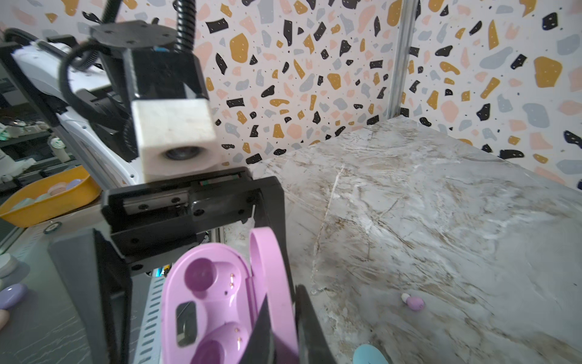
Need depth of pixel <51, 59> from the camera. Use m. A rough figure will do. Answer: 0.25 m
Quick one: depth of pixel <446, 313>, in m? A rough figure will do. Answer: 0.29 m
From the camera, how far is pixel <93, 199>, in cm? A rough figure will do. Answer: 62 cm
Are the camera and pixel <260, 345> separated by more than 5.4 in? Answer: no
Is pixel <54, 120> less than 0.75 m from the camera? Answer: yes
